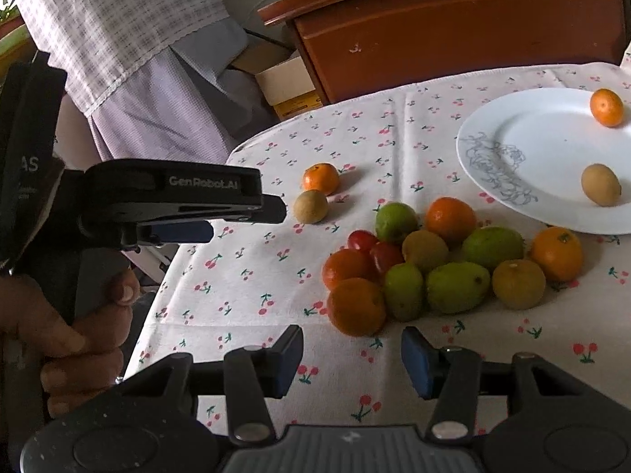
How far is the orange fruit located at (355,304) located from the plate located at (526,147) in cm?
19.6
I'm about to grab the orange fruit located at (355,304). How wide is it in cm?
3.1
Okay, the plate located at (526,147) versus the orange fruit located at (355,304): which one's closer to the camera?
orange fruit
